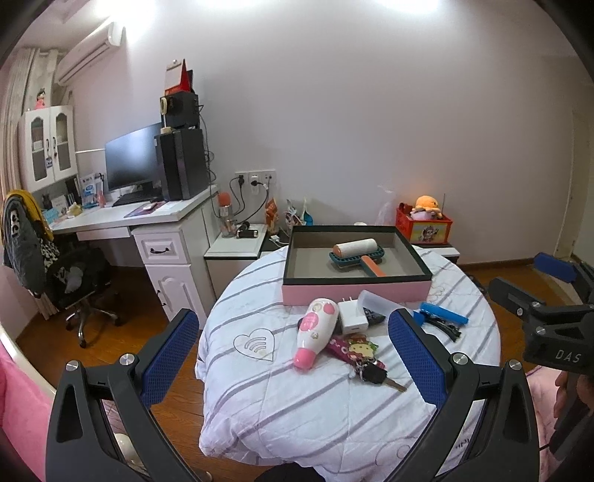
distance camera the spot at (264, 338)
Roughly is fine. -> approx. 33 cm
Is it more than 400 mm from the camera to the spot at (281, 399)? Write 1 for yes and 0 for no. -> 0
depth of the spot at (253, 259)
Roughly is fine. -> approx. 113 cm
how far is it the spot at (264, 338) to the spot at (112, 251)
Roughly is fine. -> approx. 213 cm
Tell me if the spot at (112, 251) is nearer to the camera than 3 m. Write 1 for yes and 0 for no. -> 1
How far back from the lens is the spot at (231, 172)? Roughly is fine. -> approx. 132 cm
